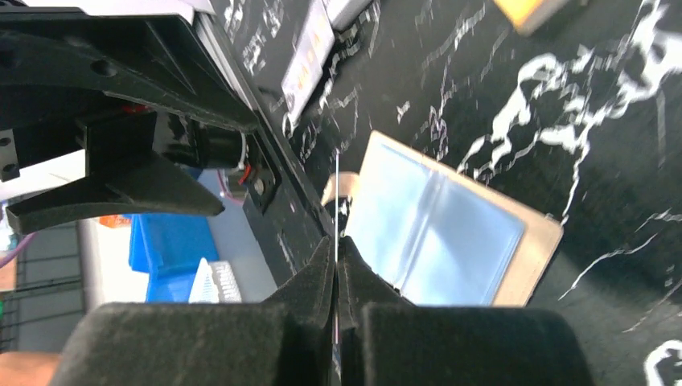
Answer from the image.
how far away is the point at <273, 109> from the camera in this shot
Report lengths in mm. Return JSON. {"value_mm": 429}
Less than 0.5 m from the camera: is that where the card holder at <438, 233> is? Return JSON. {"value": true}
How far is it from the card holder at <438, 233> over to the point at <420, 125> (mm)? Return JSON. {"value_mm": 79}
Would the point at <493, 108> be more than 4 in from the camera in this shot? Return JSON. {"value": true}
